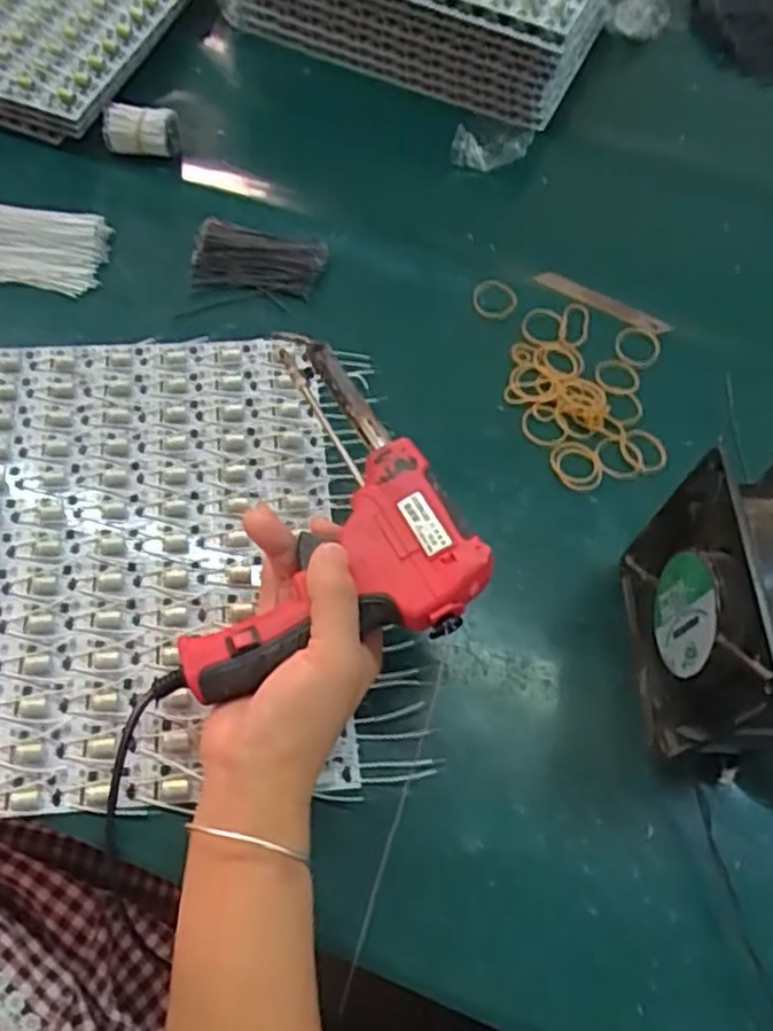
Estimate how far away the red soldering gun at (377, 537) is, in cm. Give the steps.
Opposite edges: (337, 356), (194, 697)
Actual span ~ 18.2 cm
Span in the image = sqrt((337 - 194)**2 + (697 - 356)**2) = 370 px
Focal length ~ 770 px
Distance from the camera = focal length * actual span / span in the image = 770 * 18.2 / 370 = 37.9 cm
